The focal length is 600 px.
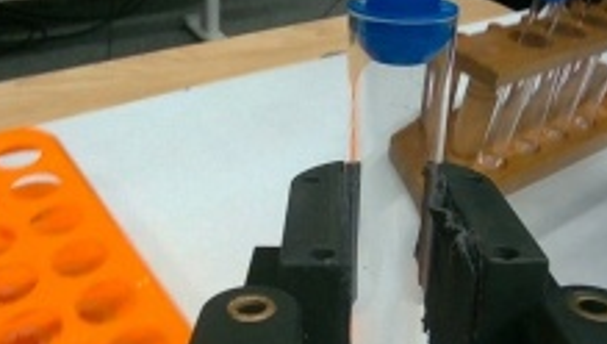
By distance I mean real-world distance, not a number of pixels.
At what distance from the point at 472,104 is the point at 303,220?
0.733ft

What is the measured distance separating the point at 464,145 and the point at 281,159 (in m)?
0.101

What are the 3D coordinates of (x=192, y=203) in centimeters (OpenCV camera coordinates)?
(-5.5, 1.6, 30.1)

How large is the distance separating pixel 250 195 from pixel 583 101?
0.222 m

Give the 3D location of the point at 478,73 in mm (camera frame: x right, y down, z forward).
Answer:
(78, -44, 267)

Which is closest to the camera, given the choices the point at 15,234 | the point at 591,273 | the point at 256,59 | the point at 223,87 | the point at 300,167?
the point at 15,234

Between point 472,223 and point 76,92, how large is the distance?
38.9 cm

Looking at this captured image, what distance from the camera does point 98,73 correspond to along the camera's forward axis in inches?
17.45

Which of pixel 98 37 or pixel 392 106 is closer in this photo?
pixel 392 106

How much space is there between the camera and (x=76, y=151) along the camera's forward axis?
32.9 centimetres

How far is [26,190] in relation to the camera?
230mm

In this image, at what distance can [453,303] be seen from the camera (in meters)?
0.078

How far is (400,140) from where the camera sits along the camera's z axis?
2.86 inches

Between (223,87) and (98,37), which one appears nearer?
(223,87)

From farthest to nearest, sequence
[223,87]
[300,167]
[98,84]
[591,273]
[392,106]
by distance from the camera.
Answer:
[98,84] → [223,87] → [300,167] → [591,273] → [392,106]

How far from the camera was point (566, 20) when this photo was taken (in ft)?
1.045

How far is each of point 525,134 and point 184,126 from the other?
19.7 centimetres

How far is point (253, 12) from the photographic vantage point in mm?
2166

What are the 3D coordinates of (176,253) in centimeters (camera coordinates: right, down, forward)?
(-5.7, 3.7, 27.3)

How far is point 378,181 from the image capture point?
0.247 ft

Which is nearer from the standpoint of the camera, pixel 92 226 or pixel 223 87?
pixel 92 226

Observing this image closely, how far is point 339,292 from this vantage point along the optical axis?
75 mm
